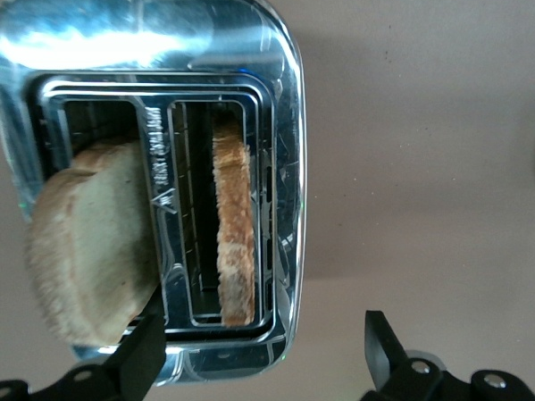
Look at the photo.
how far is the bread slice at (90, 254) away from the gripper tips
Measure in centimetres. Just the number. 8.9
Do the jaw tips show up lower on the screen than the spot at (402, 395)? no
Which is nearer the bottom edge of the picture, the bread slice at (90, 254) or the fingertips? the fingertips
